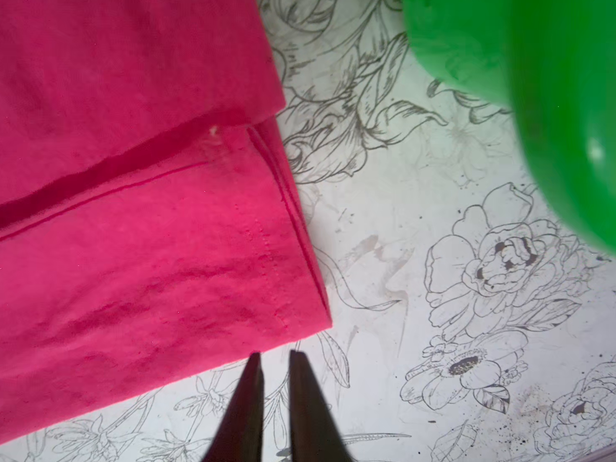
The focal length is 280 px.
finger alignment to the crimson cloth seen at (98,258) (millimeters): 80 to the left, 14 up
the crimson cloth depth along approach from the fingertips (millimeters): 40
